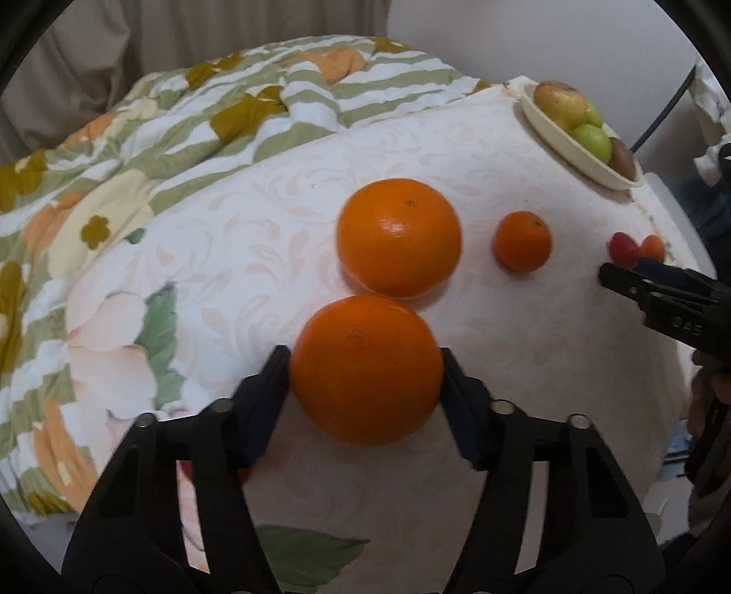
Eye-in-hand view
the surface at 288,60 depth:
61.7 centimeters
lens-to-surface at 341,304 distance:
10.0 centimeters
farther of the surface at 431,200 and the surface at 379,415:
the surface at 431,200
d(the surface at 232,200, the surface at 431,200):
12.7 centimeters
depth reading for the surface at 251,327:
13.0 centimeters
